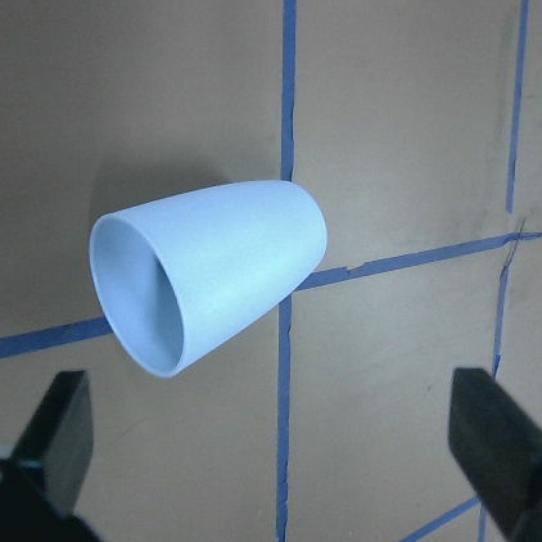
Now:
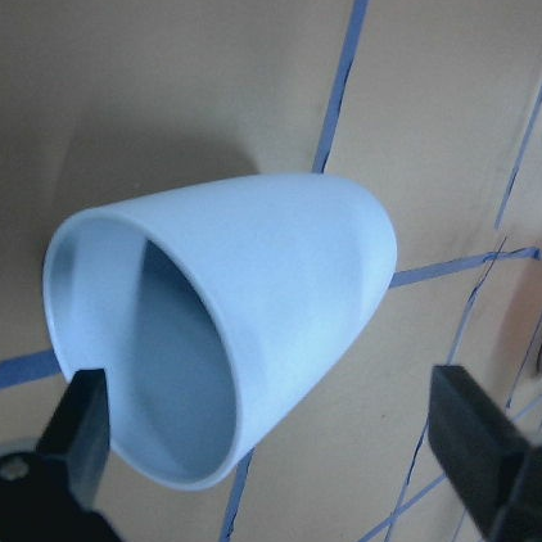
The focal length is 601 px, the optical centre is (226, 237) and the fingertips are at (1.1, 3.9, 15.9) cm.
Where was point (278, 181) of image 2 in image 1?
[230, 188]
